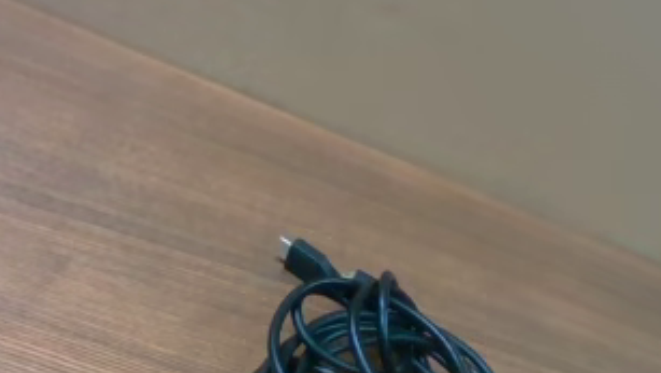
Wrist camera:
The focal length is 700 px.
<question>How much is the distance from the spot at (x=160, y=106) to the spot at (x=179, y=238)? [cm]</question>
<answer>Estimated: 16.2 cm.</answer>
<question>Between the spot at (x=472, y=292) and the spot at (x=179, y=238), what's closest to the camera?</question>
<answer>The spot at (x=179, y=238) is closer to the camera.</answer>
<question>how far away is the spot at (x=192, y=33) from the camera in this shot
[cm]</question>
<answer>Estimated at 60.5 cm.</answer>
